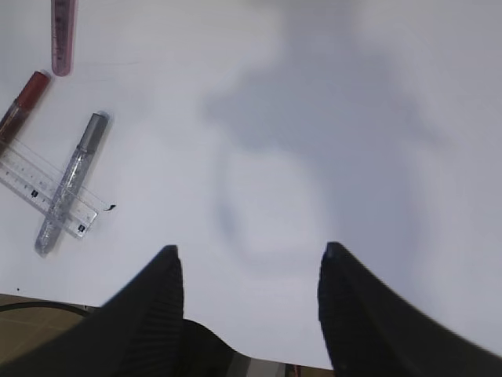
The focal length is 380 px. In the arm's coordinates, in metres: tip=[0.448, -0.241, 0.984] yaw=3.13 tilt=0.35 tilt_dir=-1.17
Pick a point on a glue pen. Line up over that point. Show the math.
Glue pen: pixel (75, 172)
Spot straight below the gripper: (278, 179)
Error right in the image ≈ -0.168 m
Error up in the image ≈ 0.004 m
Image right, in the arm's axes = (cos(yaw), sin(yaw)) = (cos(3.13), sin(3.13)) = (-1.000, 0.012)
Image up, in the arm's axes = (-sin(yaw), cos(yaw)) = (-0.012, -1.000)
Move = error right × image right + error up × image up = -0.168 × (-1.000, 0.012) + 0.004 × (-0.012, -1.000) = (0.168, -0.006) m
Goal = tip + move = (0.448, -0.241) + (0.168, -0.006) = (0.616, -0.247) m
Distance to move = √(0.168² + (-0.006)²) = 0.168 m
Lined up already (within 0.02 m)? 0.168 ≥ 0.02, so no
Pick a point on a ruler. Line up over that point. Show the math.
Ruler: pixel (34, 184)
Spot straight below the gripper: (278, 179)
Error right in the image ≈ -0.206 m
Error up in the image ≈ -0.006 m
Image right, in the arm's axes = (cos(yaw), sin(yaw)) = (cos(3.13), sin(3.13)) = (-1.000, 0.012)
Image up, in the arm's axes = (-sin(yaw), cos(yaw)) = (-0.012, -1.000)
Move = error right × image right + error up × image up = -0.206 × (-1.000, 0.012) + (-0.006) × (-0.012, -1.000) = (0.206, 0.004) m
Goal = tip + move = (0.448, -0.241) + (0.206, 0.004) = (0.654, -0.237) m
Distance to move = √(0.206² + 0.004²) = 0.206 m
Lined up already (within 0.02 m)? 0.206 ≥ 0.02, so no
